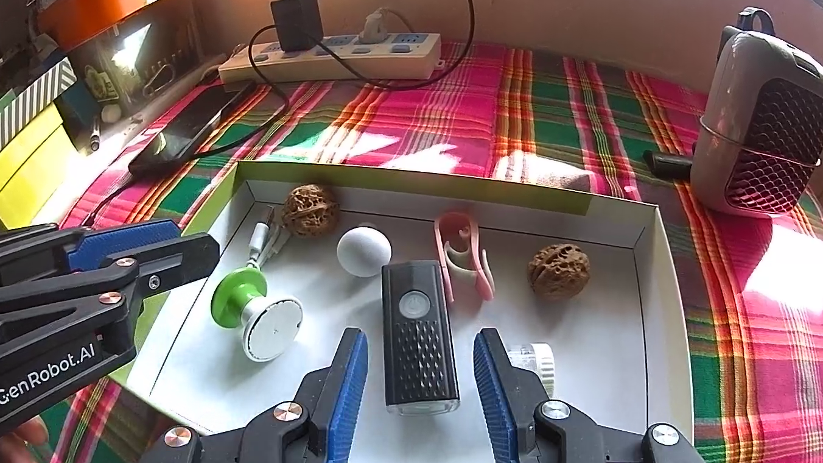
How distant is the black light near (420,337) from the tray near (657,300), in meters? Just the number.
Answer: 0.113
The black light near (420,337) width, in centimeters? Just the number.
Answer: 2.6
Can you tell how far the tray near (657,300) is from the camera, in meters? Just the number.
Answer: 0.149
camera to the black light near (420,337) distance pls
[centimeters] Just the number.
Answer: 14.2
